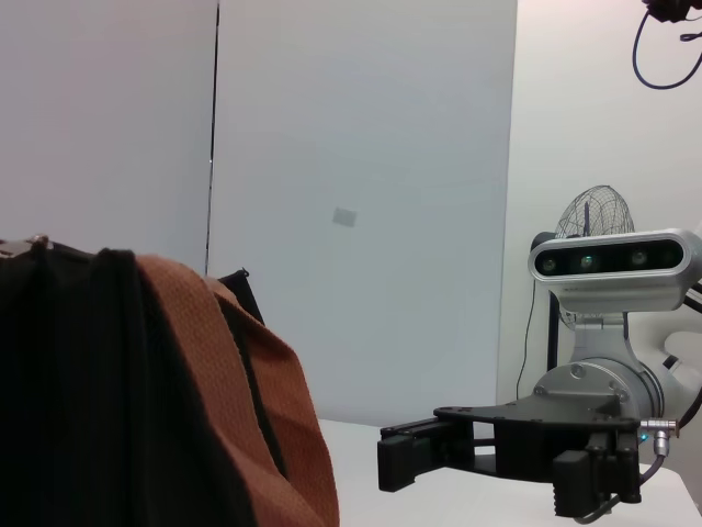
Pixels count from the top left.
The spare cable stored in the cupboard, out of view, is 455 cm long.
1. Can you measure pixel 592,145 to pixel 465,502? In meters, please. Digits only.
2.05
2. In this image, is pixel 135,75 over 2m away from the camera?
no
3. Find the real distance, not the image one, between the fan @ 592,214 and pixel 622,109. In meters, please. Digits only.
0.37
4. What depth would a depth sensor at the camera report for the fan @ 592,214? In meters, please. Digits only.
2.38
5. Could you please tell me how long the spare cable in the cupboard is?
455 cm
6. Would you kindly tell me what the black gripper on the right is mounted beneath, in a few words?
The silver camera bar
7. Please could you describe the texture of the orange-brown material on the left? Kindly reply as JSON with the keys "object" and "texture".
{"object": "orange-brown material", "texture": "woven fabric"}
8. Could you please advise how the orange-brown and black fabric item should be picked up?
Pinch a fold of the fabric
